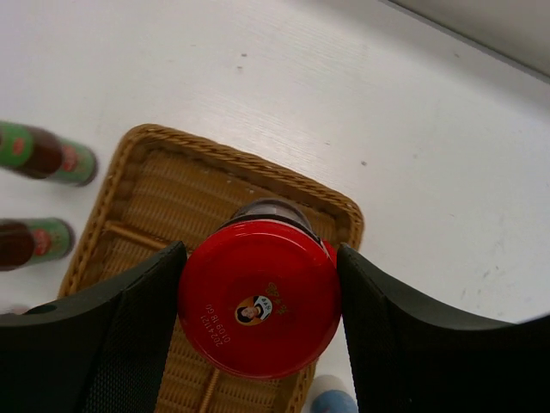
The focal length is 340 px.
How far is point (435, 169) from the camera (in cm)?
46.3
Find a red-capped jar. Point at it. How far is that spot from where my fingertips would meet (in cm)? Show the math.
Where the fingertips would meet: at (260, 249), depth ≈ 14.9 cm
Red-capped jar: at (259, 303), depth ≈ 12.9 cm
Ahead = object depth − fingertip depth = 12.9 − 14.9 = -2.0 cm
Right of the fingertips ≈ 0.0 cm
Down from the fingertips ≈ 1.8 cm
Total distance = √(ahead² + right² + down²) = √((-2.0)² + 0.0² + 1.8²) = 2.7 cm
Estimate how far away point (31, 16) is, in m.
0.416
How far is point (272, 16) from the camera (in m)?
0.444
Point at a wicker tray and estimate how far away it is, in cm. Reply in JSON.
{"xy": [174, 184], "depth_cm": 42.3}
